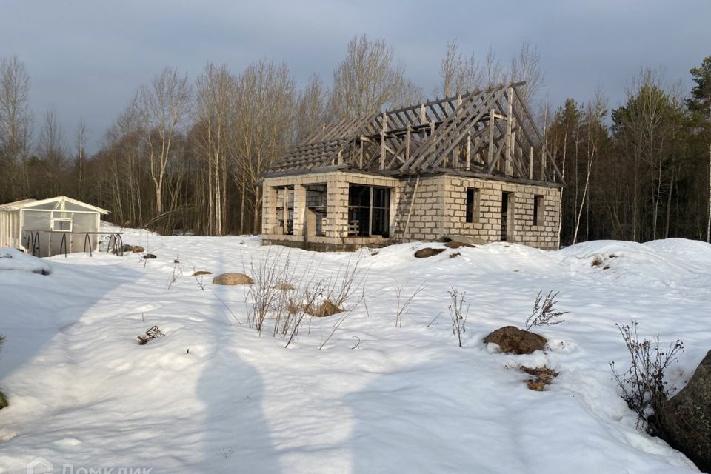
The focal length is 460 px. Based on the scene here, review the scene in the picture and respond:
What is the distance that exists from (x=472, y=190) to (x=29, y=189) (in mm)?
35847

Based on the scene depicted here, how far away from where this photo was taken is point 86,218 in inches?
692

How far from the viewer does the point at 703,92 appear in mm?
27516

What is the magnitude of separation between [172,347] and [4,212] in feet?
58.1

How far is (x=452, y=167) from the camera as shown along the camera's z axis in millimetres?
17641

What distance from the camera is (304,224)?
64.2 ft

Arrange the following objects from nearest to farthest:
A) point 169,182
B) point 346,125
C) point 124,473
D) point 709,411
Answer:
point 124,473 < point 709,411 < point 346,125 < point 169,182

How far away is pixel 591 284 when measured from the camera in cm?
1047

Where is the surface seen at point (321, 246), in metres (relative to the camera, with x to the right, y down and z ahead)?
(-1.39, 0.37, 18.47)

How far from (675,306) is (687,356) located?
3.45 meters

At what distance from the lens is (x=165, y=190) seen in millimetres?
40844

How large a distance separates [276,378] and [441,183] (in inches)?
551

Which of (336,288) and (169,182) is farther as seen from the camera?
(169,182)

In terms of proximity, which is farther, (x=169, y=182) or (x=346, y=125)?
(x=169, y=182)

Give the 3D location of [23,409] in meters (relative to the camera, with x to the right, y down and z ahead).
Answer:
(-2.54, 1.32, 3.49)

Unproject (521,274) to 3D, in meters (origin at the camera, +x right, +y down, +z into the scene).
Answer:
(4.25, 0.96, 11.66)

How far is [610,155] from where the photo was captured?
1248 inches

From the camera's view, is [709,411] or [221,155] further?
[221,155]

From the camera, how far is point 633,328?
5.94m

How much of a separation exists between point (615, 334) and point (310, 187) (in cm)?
1675

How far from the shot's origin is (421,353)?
4.89m

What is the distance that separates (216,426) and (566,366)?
11.0 ft

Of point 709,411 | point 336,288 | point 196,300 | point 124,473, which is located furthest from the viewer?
point 336,288
